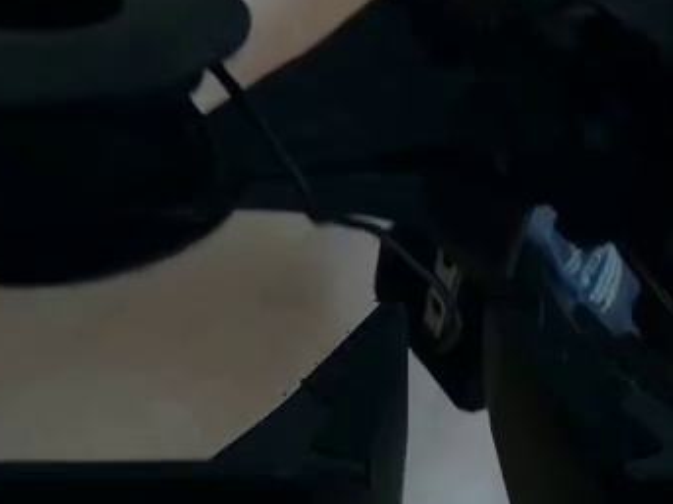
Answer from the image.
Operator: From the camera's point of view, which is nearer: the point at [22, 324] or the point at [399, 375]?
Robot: The point at [399, 375].
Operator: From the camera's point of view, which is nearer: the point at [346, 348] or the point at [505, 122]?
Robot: The point at [346, 348].
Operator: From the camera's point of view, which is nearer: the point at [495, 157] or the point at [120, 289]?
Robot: The point at [495, 157].
